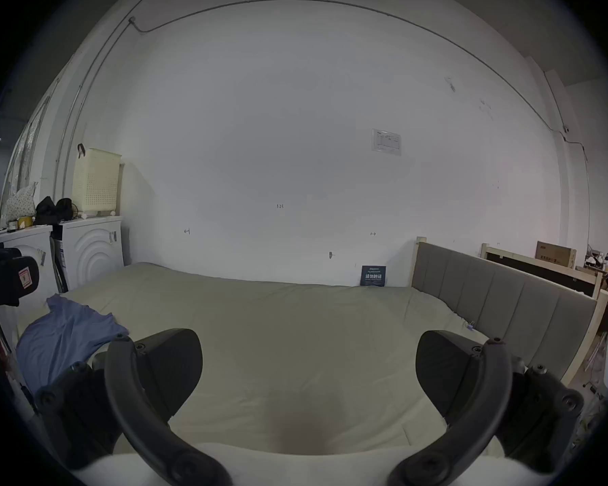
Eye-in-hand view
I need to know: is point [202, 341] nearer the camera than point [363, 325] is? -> yes
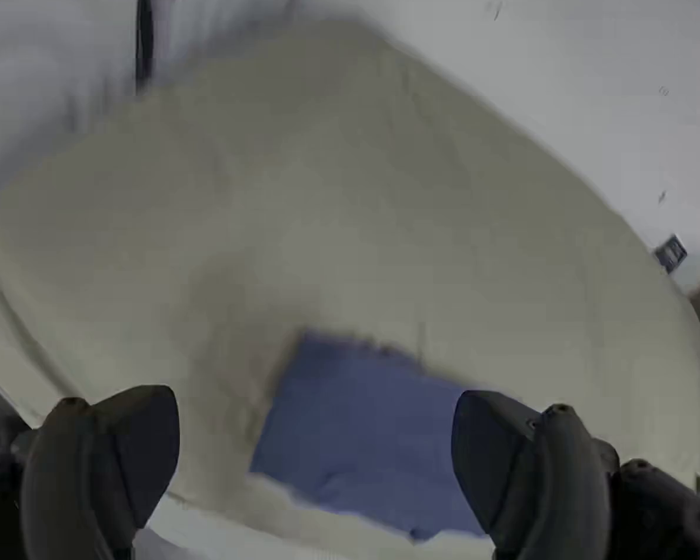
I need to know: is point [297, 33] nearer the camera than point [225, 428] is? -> no
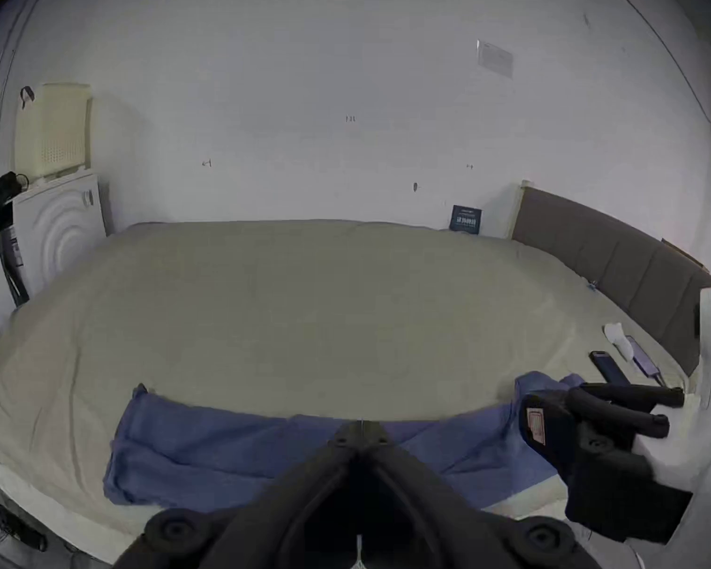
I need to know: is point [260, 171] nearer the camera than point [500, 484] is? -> no
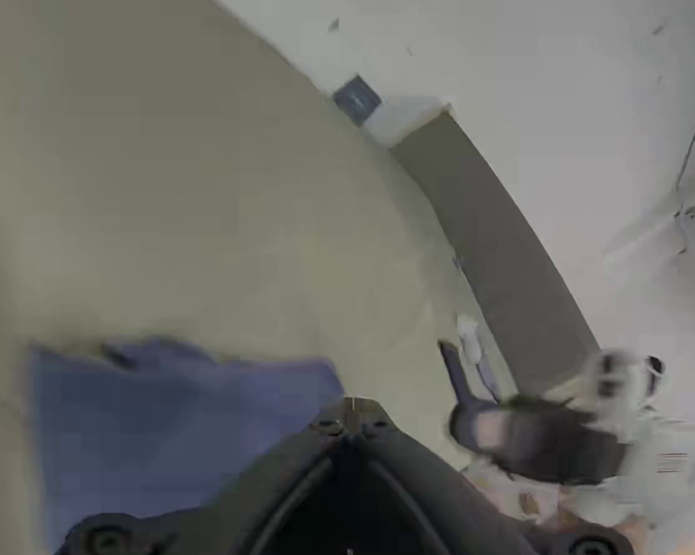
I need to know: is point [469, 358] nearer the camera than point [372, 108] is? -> yes
